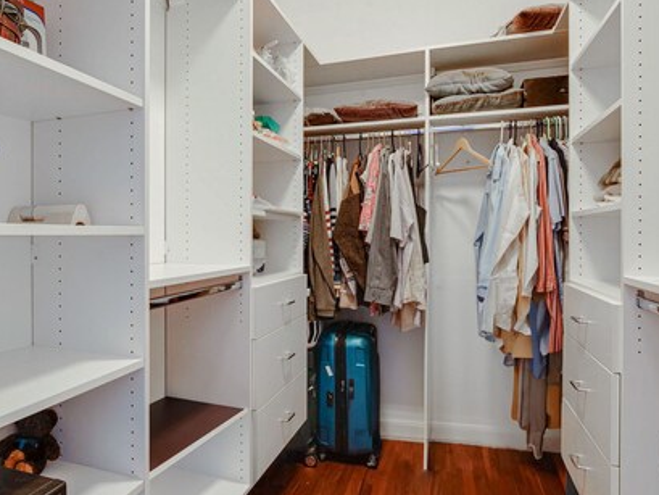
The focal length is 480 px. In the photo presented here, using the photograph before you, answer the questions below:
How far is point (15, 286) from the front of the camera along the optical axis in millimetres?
1071

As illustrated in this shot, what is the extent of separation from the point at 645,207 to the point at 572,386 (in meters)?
0.82

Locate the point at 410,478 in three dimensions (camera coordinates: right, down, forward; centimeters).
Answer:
(37, 111, 244)

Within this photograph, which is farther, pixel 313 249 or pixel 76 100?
pixel 313 249

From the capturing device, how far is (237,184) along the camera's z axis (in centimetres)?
165

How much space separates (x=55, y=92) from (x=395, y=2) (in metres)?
2.40

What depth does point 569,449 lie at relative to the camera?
2.05 meters

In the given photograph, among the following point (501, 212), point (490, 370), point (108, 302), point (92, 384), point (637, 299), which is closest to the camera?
point (92, 384)

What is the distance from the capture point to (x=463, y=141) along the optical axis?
2612 millimetres

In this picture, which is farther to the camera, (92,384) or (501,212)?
(501,212)

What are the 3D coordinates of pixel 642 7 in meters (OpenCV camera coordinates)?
(0.88, -0.70, 1.51)

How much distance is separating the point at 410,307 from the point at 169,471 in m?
1.39

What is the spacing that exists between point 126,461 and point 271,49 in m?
1.84

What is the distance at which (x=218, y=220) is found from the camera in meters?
1.68

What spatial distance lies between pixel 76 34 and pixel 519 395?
252 centimetres

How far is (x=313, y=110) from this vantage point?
264 centimetres

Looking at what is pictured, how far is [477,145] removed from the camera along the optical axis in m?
2.80

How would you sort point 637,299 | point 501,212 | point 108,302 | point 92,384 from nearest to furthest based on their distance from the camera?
point 92,384 < point 108,302 < point 637,299 < point 501,212

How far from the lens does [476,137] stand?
279 centimetres

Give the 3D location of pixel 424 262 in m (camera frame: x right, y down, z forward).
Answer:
(0.46, 0.07, 2.51)

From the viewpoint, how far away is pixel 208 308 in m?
1.70

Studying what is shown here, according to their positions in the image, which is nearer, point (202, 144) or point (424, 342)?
point (202, 144)

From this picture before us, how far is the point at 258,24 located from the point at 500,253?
1510 mm
